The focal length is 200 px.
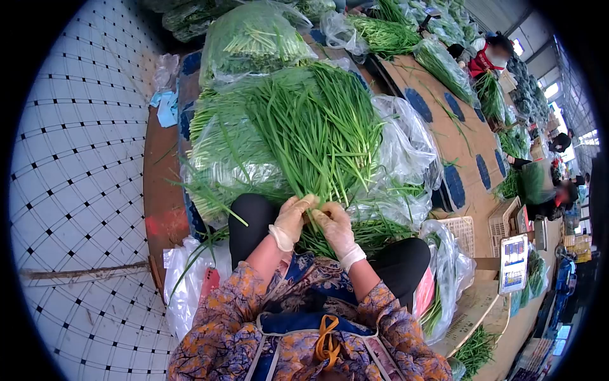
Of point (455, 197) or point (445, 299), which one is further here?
point (455, 197)

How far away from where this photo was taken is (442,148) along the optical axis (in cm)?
82.2

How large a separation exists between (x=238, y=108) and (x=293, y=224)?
381mm

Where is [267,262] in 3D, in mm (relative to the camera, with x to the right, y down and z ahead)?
(-77, 117, 366)

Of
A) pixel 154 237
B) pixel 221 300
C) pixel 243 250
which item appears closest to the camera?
pixel 221 300

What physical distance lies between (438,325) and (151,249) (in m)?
1.26

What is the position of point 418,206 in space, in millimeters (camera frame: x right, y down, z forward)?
(410, 16, 640)

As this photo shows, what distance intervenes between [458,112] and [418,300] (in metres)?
1.19

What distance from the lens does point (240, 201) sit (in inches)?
17.39

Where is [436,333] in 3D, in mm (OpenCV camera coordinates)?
(464, 472, 466)

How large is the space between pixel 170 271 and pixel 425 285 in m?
0.90

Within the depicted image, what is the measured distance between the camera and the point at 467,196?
77.9cm

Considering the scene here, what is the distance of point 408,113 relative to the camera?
27.20 inches

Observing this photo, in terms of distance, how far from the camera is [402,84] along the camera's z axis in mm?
837

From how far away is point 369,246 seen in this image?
768 millimetres

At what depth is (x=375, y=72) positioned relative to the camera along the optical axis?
97.3 centimetres

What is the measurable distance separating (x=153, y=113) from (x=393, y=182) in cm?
129.9

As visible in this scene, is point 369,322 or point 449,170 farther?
point 449,170

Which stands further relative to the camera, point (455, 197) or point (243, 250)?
point (455, 197)

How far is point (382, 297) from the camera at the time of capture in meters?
0.33

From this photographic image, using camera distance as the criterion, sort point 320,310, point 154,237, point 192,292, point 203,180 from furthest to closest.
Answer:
point 154,237, point 192,292, point 203,180, point 320,310

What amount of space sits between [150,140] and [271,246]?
0.99 m

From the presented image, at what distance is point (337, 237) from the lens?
371 mm
